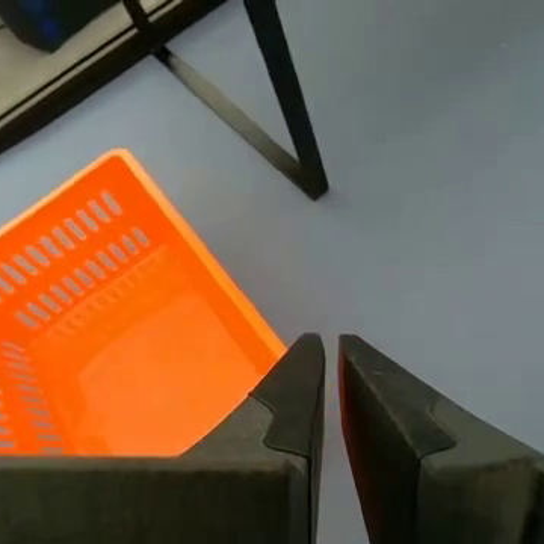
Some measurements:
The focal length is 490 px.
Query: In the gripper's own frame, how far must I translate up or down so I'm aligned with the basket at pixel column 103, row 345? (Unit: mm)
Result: You'd move 58mm down.
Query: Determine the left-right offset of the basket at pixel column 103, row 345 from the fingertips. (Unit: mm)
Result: Close to 99mm to the left.
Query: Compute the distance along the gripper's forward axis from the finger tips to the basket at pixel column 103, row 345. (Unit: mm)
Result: Something like 117mm.
